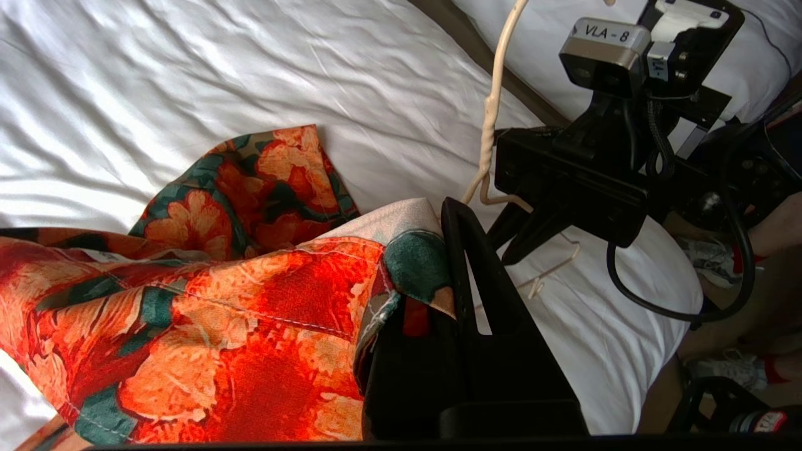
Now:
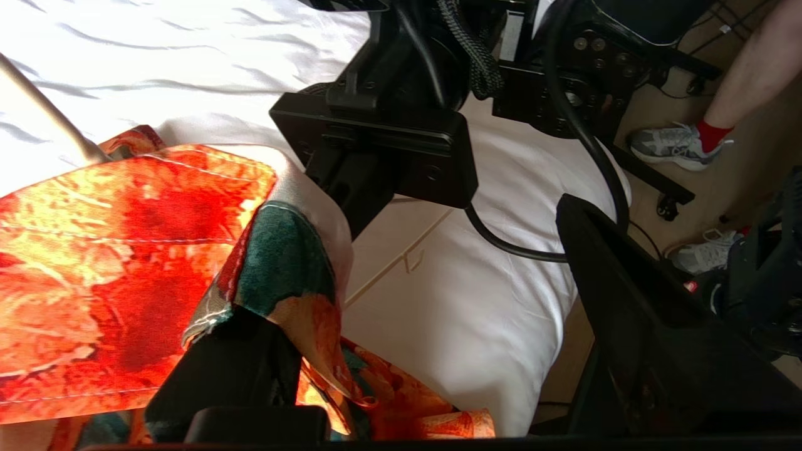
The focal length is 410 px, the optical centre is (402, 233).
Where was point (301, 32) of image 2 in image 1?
[447, 93]
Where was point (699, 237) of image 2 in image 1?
[718, 353]
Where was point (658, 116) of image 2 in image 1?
[694, 228]
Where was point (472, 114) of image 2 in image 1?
hidden
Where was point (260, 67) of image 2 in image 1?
[408, 116]
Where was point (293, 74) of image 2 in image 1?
[436, 129]
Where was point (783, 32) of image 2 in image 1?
out of view
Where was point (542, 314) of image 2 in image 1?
[626, 405]
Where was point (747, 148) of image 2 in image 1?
[773, 278]
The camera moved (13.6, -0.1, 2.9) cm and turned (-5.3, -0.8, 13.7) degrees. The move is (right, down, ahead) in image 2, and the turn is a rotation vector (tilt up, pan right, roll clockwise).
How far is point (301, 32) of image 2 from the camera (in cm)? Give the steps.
Same point in image 1: (447, 93)
Lens distortion: small
With the camera's turn undone = (447, 93) rotated by (5.3, 0.8, -13.7) degrees = (414, 42)
Disparity in x = 414 - 301 = 113 px
Pixels from centre = 414 - 402 = 12 px
Depth = (focal length × move right - pixels from centre × move ahead) / disparity = (410 × 13.6 - 12 × 2.9) / 113 = (5576 - 34.8) / 113 = 5541.2 / 113 = 49.0 cm
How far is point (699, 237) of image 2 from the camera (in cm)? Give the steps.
Same point in image 1: (718, 353)
Lens distortion: small
With the camera's turn undone = (718, 353) rotated by (5.3, 0.8, -13.7) degrees = (738, 236)
Disparity in x = 738 - 699 = 39 px
Pixels from centre = 738 - 402 = 336 px
Depth = (focal length × move right - pixels from centre × move ahead) / disparity = (410 × 13.6 - 336 × 2.9) / 39 = (5576 - 974.4) / 39 = 4601.6 / 39 = 118.0 cm
